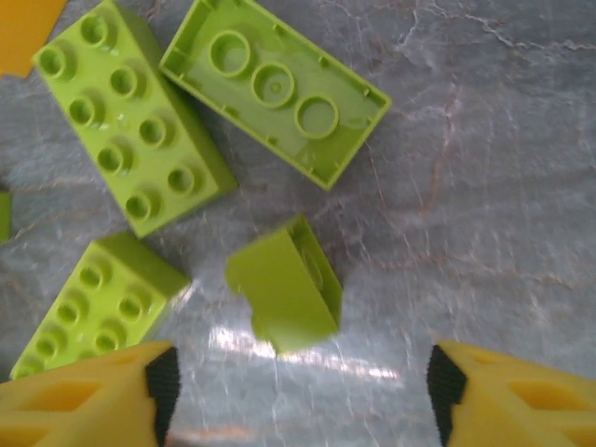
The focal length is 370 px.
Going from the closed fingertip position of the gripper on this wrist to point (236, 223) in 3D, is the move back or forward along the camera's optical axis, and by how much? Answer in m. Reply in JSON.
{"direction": "forward", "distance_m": 0.035}

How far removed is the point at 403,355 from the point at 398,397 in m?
0.02

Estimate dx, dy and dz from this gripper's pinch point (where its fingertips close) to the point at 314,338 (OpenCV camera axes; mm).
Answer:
(3, -3, 6)

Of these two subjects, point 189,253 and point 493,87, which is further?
point 189,253

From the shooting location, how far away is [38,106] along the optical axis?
132 mm

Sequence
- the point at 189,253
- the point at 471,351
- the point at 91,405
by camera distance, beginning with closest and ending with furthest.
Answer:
1. the point at 91,405
2. the point at 471,351
3. the point at 189,253

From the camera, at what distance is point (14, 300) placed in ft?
0.48

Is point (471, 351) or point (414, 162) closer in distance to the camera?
point (471, 351)

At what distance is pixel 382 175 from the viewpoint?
0.12 m

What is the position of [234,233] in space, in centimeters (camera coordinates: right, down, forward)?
(-2.4, 0.5, 12.9)

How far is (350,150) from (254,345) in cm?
7.9

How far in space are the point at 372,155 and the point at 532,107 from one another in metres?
0.05

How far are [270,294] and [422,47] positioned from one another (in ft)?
0.29

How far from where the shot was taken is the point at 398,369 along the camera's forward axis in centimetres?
13.0

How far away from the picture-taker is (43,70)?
106 millimetres

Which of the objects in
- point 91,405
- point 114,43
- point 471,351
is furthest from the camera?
point 114,43

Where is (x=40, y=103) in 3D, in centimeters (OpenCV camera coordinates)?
(-9.5, -4.2, 13.1)

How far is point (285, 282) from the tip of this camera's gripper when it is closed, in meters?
0.02

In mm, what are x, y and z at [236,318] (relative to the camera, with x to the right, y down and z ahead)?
(-24, 37, 135)

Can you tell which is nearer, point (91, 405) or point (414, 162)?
point (91, 405)

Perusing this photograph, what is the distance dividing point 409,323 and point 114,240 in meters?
0.11

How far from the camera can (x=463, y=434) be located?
7.5cm

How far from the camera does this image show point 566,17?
0.344ft

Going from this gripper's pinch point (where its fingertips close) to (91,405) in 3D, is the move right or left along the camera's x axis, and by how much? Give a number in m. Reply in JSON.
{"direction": "left", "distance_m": 0.036}

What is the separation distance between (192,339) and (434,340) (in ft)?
0.29

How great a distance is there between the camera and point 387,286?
0.12 meters

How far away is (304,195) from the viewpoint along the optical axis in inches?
4.87
